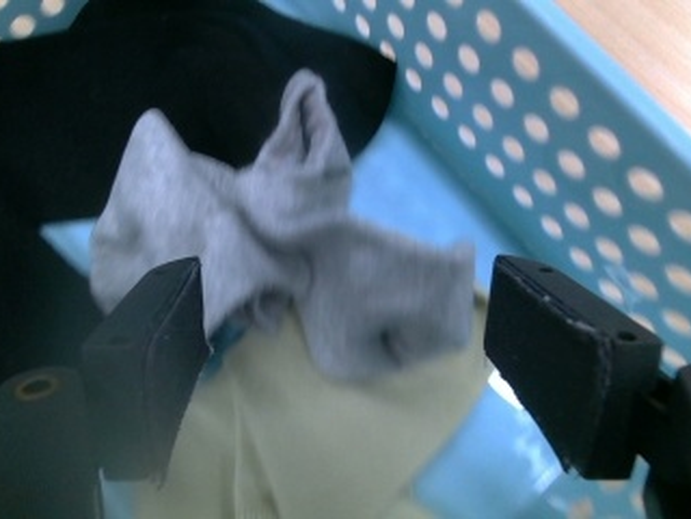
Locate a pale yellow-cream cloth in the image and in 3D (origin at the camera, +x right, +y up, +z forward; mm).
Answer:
[322, 444], at (-8, -66, 166)

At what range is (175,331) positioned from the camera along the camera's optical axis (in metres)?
0.080

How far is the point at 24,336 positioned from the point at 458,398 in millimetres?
158

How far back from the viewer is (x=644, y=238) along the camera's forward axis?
0.144 m

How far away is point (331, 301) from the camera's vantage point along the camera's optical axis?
165 millimetres

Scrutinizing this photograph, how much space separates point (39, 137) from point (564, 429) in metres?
0.206

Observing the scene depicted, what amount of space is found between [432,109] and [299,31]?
0.061 m

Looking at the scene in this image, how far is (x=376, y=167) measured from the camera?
0.197 meters

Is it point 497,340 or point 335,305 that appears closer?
point 497,340

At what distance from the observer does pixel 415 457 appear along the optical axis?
0.169 meters

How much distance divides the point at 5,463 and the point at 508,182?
0.551 feet

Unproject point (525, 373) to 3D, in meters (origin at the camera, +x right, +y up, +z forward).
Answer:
(0.033, -0.021, 0.090)

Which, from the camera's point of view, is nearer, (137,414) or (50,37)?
(137,414)

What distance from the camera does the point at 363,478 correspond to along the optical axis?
0.539 feet

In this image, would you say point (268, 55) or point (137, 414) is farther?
point (268, 55)

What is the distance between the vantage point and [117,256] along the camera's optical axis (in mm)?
168

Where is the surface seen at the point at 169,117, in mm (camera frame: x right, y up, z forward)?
(-71, 57, 184)

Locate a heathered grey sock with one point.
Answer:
(279, 254)

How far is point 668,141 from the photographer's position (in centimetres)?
11.8
